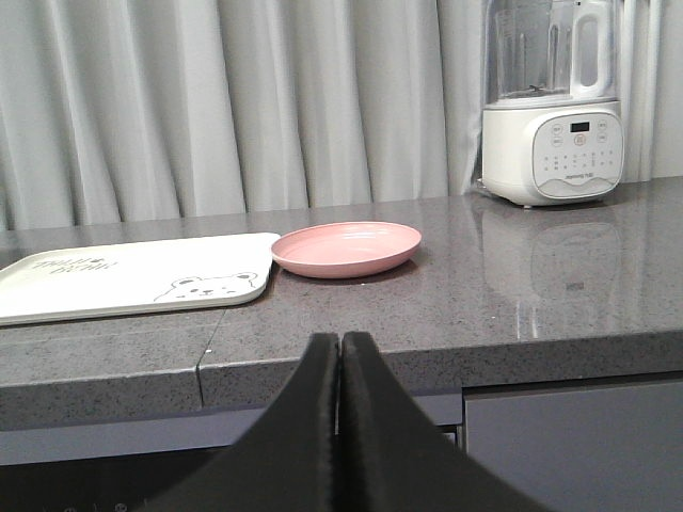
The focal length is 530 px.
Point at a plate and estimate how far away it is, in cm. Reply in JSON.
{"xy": [347, 249], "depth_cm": 72.9}
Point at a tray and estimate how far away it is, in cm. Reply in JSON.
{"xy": [118, 275], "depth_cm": 69.8}
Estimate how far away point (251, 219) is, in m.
1.007
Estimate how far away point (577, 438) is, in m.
0.485
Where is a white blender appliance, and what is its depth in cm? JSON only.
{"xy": [550, 118], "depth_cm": 82.3}
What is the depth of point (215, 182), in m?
1.048
